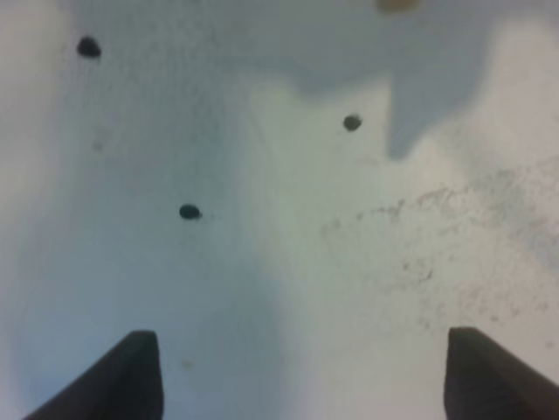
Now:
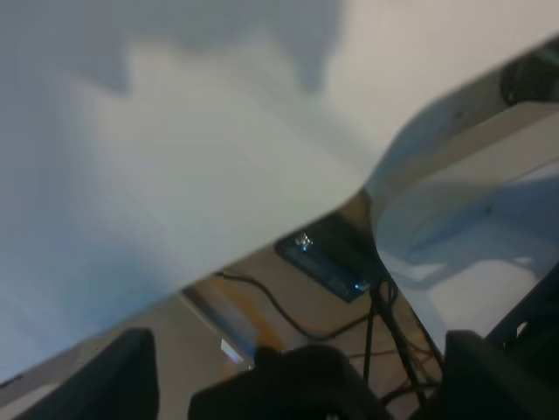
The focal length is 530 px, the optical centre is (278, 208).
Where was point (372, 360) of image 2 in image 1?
out of view
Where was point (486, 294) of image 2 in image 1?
out of view
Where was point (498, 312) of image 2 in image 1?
out of view
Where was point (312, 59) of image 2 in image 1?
out of view
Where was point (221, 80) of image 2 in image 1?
out of view
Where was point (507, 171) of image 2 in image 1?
out of view
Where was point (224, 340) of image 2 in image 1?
out of view
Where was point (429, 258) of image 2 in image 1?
out of view
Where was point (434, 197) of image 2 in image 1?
out of view
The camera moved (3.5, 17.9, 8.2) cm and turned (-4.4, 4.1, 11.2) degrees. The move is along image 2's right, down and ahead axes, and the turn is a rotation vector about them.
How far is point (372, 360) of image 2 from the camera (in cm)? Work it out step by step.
Match in image 1: out of view, so can't triangulate
Estimated depth ~ 167.0 cm
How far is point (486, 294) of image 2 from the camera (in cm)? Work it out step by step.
Match in image 1: out of view, so can't triangulate
Estimated depth ~ 52.8 cm
